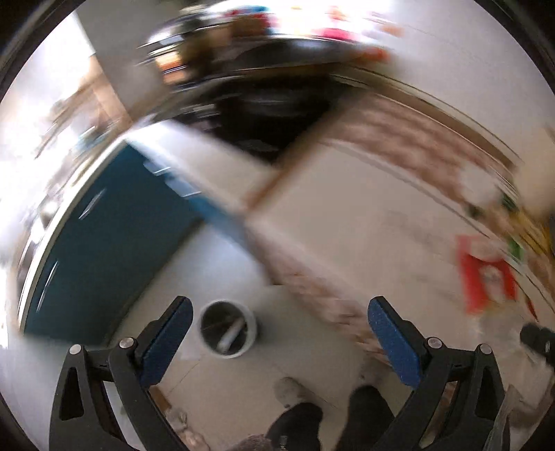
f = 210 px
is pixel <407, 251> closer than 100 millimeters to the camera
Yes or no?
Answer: no
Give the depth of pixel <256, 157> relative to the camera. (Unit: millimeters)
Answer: Estimated at 373 millimeters.
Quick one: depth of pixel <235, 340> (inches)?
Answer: 32 inches, roughly.
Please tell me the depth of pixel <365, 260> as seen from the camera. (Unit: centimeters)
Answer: I'd estimate 26 centimeters.
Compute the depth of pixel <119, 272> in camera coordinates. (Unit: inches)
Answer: Looks like 36 inches.
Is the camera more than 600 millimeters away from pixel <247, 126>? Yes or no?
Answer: no
